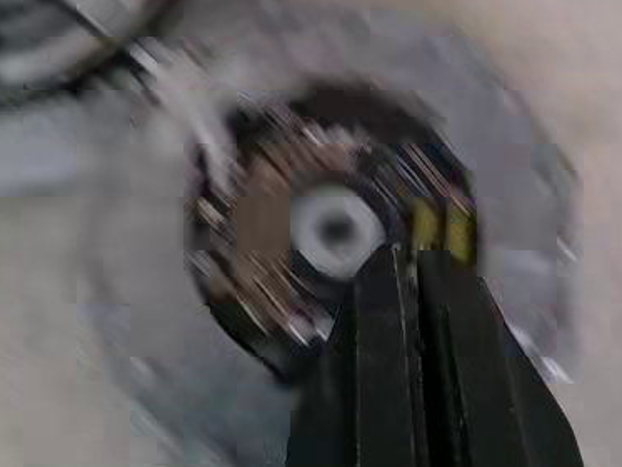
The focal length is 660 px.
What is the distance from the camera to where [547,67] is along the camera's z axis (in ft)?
0.47

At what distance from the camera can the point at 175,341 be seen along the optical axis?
110 mm

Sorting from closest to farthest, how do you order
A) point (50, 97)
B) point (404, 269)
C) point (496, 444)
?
point (496, 444)
point (404, 269)
point (50, 97)

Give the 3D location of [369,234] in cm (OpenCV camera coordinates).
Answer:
(0.9, 0.0, 10.6)

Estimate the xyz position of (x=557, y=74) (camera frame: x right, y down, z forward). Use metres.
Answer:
(0.054, -0.035, 0.141)

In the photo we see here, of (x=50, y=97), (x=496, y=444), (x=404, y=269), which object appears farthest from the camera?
(x=50, y=97)

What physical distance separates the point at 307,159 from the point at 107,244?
3.9 cm

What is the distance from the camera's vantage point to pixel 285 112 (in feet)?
0.38

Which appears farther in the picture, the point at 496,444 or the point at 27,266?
the point at 27,266

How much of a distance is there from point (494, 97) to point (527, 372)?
0.197 feet

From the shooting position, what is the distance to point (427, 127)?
111 mm

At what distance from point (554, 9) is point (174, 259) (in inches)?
4.09

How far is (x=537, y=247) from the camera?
11.6cm

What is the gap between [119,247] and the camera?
0.12 meters

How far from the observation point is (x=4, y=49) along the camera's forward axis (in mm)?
128

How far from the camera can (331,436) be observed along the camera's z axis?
0.218ft

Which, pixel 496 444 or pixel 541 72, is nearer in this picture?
pixel 496 444

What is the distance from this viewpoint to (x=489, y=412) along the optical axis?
0.217 ft

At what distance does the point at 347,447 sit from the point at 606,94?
10.7 centimetres

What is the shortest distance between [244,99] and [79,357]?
54mm

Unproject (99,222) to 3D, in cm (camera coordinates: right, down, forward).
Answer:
(-3.8, -0.2, 12.2)
